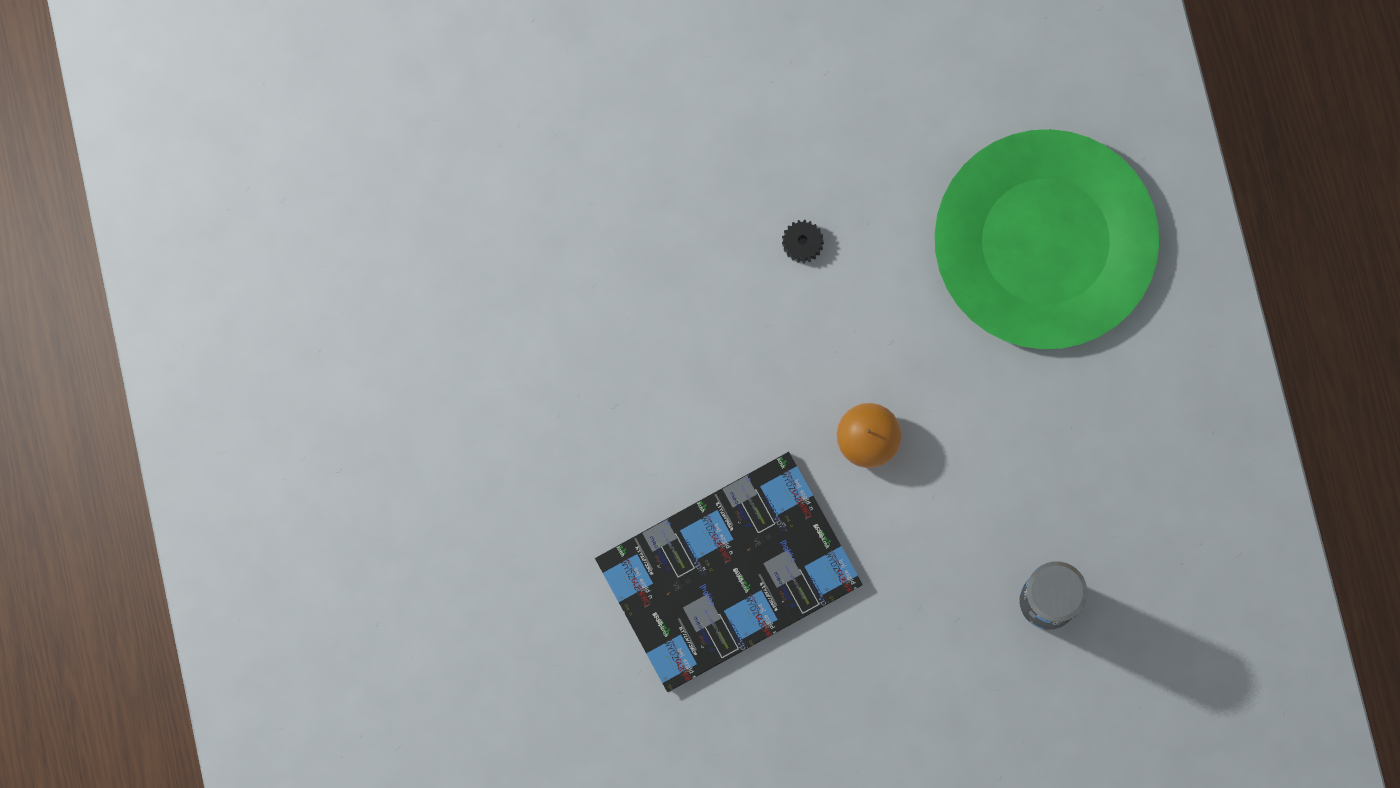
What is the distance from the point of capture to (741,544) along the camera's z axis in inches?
107.89

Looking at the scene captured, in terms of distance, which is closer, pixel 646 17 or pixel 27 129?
pixel 646 17

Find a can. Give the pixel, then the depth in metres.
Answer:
[1053, 595], 2.598 metres

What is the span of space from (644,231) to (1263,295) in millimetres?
1028

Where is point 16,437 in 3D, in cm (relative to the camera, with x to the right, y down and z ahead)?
(-82.7, 5.3, 359.3)

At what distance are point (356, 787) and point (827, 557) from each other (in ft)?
1.588

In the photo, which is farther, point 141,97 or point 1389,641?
point 1389,641

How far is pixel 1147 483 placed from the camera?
2.741 meters

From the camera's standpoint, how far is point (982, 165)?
2.775 meters

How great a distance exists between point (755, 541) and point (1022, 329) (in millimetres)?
316

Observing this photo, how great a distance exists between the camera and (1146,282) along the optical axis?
2.749 meters

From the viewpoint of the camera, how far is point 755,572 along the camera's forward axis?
273.6 centimetres

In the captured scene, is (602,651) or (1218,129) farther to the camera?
(1218,129)

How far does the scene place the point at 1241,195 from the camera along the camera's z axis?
3547mm

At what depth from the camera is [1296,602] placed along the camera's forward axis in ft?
8.919

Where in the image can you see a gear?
(798, 234)

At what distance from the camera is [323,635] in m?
2.765

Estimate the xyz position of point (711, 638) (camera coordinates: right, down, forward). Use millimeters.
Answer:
(11, 225, 2731)

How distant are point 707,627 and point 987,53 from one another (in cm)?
60.2
